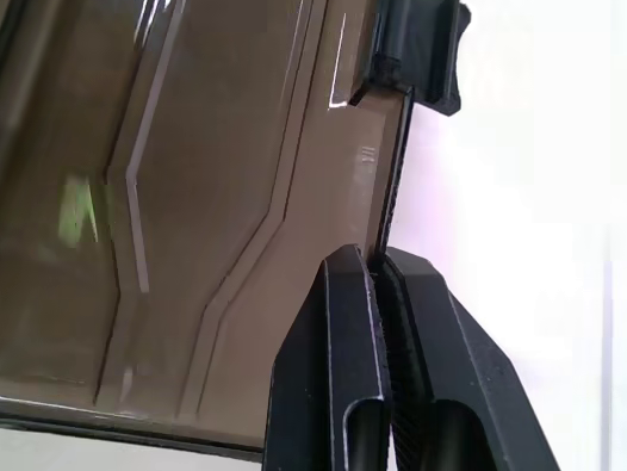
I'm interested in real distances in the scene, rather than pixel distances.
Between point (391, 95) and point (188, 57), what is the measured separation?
5.3cm

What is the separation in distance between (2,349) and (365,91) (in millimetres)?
99

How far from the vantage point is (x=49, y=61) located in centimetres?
11.4

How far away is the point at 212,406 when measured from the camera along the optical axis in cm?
10.3

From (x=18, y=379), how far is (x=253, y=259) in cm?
5.7

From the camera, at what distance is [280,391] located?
62 millimetres

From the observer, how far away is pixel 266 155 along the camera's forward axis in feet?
0.384

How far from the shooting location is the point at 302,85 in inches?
4.82

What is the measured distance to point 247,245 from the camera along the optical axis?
11.2 cm

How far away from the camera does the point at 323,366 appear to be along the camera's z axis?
0.063m

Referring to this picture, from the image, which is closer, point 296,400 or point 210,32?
point 296,400

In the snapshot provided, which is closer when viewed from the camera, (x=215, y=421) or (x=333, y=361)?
(x=333, y=361)

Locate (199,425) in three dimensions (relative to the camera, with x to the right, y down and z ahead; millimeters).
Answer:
(-25, 41, 100)

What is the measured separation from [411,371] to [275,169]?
0.068 metres

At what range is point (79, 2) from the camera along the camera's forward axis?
4.64 inches

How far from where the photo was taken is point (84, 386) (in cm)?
9.9

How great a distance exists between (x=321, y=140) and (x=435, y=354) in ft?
0.227

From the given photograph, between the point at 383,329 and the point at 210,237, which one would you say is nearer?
the point at 383,329

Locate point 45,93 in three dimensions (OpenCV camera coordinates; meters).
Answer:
(-0.065, -0.035, 0.112)

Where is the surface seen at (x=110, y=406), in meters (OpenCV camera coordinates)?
(-0.043, 0.037, 0.098)

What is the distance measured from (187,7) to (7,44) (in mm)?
44
